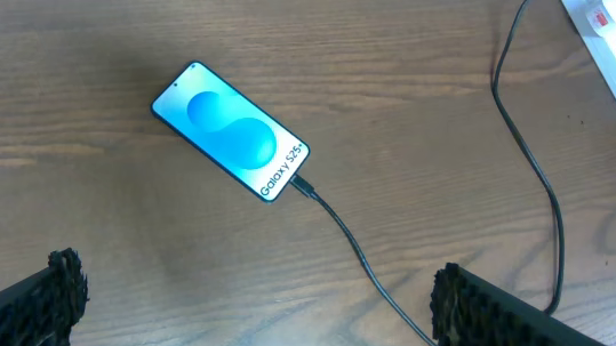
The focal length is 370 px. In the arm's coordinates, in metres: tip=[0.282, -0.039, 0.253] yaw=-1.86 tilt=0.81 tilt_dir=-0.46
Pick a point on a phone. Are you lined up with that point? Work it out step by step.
Phone: at (237, 134)
Spot straight below the gripper: (206, 286)
Offset right in the picture ≈ 0.021 m
Offset up in the picture ≈ 0.146 m
Picture right, in the arm's axes = (cos(yaw), sin(yaw)) = (cos(-1.86), sin(-1.86)) = (-0.285, -0.958)
Picture up, in the arm's axes = (-sin(yaw), cos(yaw)) = (0.958, -0.285)
Move = offset right × picture right + offset up × picture up = 0.021 × (-0.285, -0.958) + 0.146 × (0.958, -0.285) = (0.134, -0.062) m
Goal = tip + move = (0.282, -0.039) + (0.134, -0.062) = (0.416, -0.101) m
Length of the move = √(0.134² + (-0.062)²) = 0.148 m
Lined up (within 0.02 m)? 0.148 ≥ 0.02, so no
